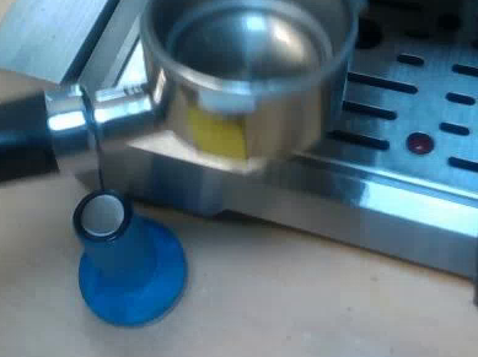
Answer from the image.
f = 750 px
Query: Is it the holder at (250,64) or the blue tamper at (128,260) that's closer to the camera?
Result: the holder
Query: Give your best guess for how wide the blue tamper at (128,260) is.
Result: roughly 48 mm
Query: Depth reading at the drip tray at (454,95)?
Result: roughly 331 mm
